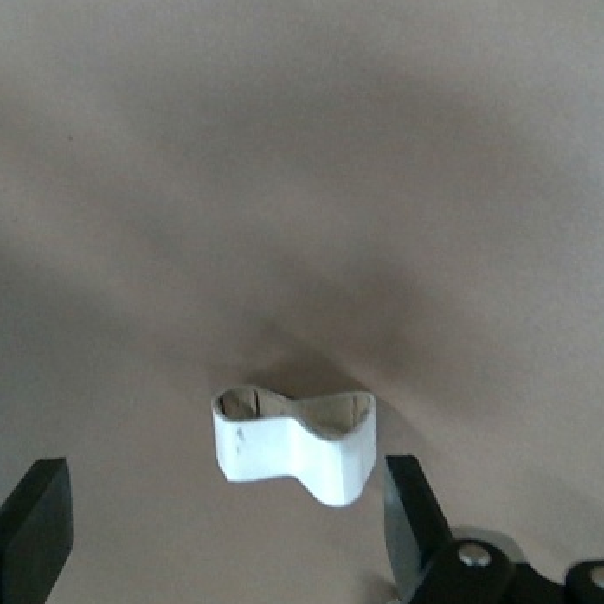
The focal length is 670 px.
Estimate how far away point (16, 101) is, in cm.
23.9
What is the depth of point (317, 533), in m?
0.222
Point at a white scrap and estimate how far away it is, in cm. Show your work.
Pixel: (293, 443)
Opposite edges: (215, 442), (375, 450)
Size in the image = sqrt((375 - 215)^2 + (450 - 442)^2) = 160 px
Actual size ≈ 4.8 cm
Depth = focal length * actual size / size in the image = 670 * 4.8 / 160 = 20.1 cm
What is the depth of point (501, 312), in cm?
19.5
